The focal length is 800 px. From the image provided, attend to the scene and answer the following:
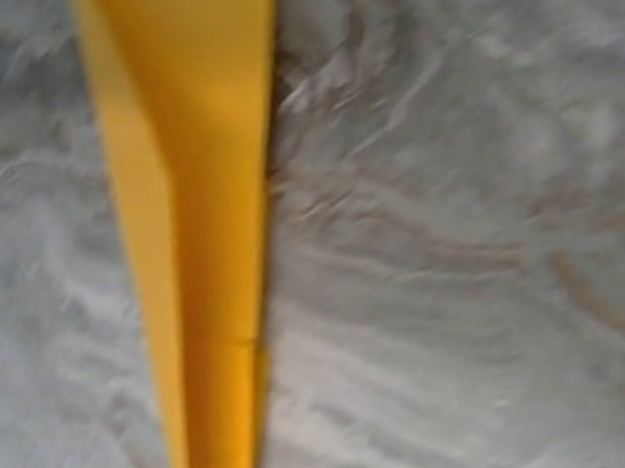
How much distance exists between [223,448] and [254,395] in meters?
0.02

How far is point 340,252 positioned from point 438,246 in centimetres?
2.6

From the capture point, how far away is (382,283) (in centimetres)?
18.3

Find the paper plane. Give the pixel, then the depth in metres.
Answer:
(199, 348), 0.209 metres

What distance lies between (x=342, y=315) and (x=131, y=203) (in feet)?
0.24

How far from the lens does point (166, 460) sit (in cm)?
22.1

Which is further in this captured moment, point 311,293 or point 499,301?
point 311,293

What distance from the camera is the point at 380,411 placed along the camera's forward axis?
0.592 ft

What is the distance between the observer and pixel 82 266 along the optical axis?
24.8 centimetres

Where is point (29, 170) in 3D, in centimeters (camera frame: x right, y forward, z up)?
(-8.7, 26.7, 1.9)

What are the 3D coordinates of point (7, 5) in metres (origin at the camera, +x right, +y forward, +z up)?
(-0.097, 0.281, 0.074)

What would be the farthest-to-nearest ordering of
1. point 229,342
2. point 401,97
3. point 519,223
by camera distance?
point 229,342 > point 401,97 > point 519,223

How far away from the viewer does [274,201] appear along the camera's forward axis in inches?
8.07

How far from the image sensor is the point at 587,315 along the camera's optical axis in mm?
153

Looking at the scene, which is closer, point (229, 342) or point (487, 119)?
point (487, 119)

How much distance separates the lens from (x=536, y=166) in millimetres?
162

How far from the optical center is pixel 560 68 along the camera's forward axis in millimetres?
161
